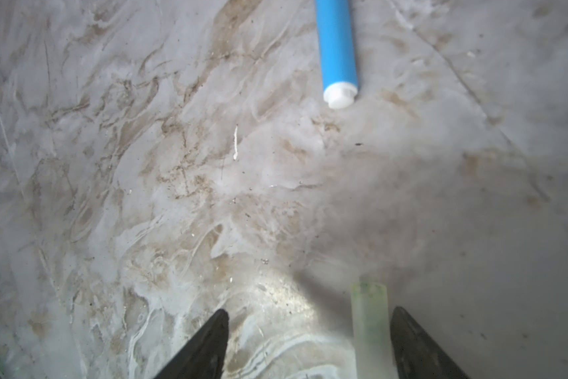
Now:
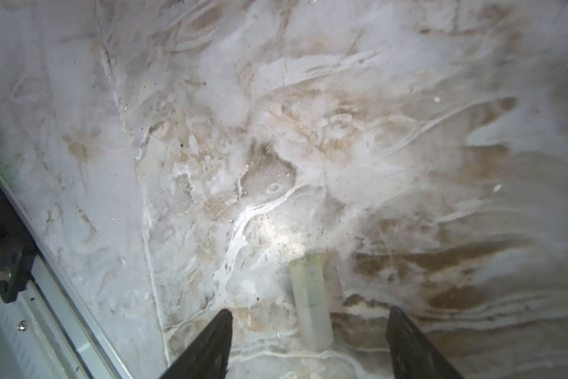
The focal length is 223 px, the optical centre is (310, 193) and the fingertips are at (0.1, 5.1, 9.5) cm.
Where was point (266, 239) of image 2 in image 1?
[145, 356]
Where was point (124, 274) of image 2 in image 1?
out of view
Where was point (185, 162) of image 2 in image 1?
[94, 316]
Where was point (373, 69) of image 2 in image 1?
[163, 225]
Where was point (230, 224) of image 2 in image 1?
[126, 353]
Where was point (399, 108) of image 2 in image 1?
[179, 245]
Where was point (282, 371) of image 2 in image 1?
out of view
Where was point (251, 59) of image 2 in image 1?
[111, 235]
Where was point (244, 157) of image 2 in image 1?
[122, 301]
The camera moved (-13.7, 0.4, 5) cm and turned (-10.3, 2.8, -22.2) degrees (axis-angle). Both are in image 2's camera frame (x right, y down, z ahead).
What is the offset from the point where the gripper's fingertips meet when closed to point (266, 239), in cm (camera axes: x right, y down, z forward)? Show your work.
Match in image 1: (145, 356)
Lens distortion: small
Without the rotation = (145, 356) rotated by (10.3, -2.8, 22.2) degrees = (102, 237)
Shift in x = 102 - 266 = -164 px
Pixels from centre = 102 - 310 = -208 px
Depth = (focal length * move right - pixels from centre * move ahead) / shift = (223 * (-13.7) - (-208) * 5) / (-164) = (-3055.1 - (-1040)) / (-164) = -2015.1 / (-164) = 12.3 cm
Right of the camera = (x - centre x) * depth / focal length = (266 - 310) * 12.3 / 223 = -2.4 cm
Down from the camera = (y - centre y) * depth / focal length = (239 - 193) * 12.3 / 223 = 2.5 cm
From the fingertips = (right, down, depth) - fingertips = (-2.4, 2.5, 12.3) - (0.1, 5.1, 9.5) = (-2.5, -2.6, 2.8) cm
Is that point where the fingertips would close? no
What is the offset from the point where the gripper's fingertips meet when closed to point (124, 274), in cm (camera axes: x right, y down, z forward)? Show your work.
Match in image 1: out of view, so can't triangulate
Depth by eye ~ 16.9 cm
Right of the camera ~ -14.1 cm
Down from the camera ~ 5.7 cm
From the fingertips = (right, down, depth) - fingertips = (-14.1, 5.7, 16.9) - (0.1, 5.1, 9.5) = (-14.2, 0.6, 7.4) cm
Is that point where the fingertips would close? no
